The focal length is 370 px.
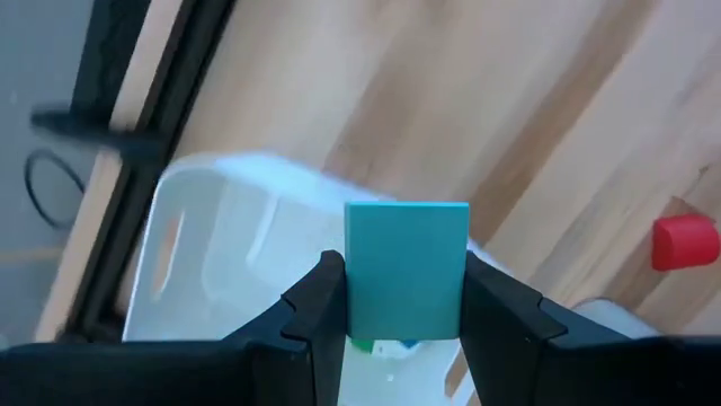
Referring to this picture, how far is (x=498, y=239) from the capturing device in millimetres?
266

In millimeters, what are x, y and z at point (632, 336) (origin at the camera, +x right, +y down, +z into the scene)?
(205, 99, 276)

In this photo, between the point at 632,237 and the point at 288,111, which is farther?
the point at 632,237

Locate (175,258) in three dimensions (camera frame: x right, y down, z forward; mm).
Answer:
(-130, 35, 249)

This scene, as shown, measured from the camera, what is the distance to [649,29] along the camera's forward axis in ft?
0.728

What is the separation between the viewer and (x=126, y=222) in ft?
0.814

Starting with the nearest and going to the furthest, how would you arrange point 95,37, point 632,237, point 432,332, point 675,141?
point 432,332
point 95,37
point 675,141
point 632,237

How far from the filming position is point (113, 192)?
0.234 meters

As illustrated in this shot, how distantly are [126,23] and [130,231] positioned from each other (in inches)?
5.23

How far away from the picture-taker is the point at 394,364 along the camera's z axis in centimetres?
30.1

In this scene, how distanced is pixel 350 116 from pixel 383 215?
166 millimetres

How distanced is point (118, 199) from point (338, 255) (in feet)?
0.683

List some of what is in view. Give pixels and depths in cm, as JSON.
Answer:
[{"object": "teal block", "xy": [406, 268], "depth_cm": 8.8}]

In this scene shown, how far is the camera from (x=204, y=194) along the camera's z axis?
0.826 feet

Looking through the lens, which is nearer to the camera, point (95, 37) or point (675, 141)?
point (95, 37)

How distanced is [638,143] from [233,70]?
0.272 metres

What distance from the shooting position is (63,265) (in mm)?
252

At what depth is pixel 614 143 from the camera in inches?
9.60
